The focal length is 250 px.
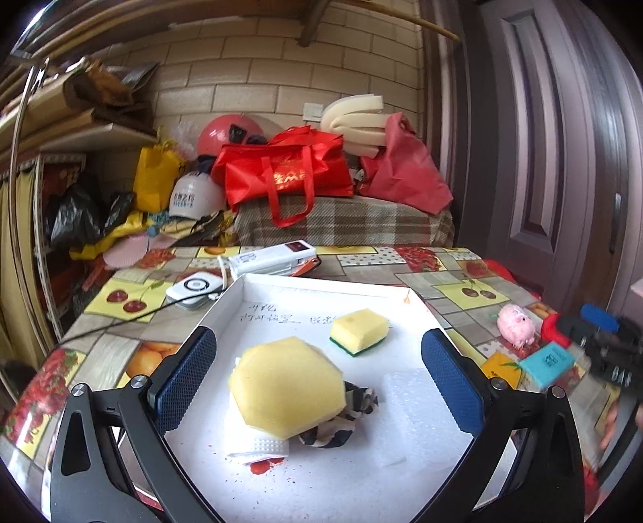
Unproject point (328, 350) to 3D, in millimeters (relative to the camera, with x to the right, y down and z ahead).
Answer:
(11, 93, 257)

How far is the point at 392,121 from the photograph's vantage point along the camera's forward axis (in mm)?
669

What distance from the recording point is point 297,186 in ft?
2.116

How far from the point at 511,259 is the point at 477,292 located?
0.495 metres

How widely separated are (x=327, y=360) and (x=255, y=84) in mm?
1085

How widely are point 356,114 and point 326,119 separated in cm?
10.1

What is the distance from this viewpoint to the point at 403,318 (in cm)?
32.6

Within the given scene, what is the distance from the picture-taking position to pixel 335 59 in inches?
32.90

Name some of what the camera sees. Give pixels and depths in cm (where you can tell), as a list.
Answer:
- black-and-white striped cloth (346, 419): 13.7 cm
- small yellow-green sponge (360, 330): 25.2 cm
- fruit-patterned tablecloth (462, 274): 52.6 cm
- cable (223, 271)
- white foam tray (281, 294): 34.2 cm
- dark door (563, 141)

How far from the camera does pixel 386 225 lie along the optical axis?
0.748 metres

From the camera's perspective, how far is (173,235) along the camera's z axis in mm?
669

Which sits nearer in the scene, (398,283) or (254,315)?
(254,315)

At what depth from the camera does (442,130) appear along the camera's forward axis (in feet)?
2.623

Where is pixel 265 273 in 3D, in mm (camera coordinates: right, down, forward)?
(-86, 15, 394)

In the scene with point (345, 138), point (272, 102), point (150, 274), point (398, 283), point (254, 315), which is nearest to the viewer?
point (254, 315)

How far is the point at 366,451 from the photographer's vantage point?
14.0cm

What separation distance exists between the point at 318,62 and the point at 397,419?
3.984 ft

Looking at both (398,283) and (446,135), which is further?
(446,135)
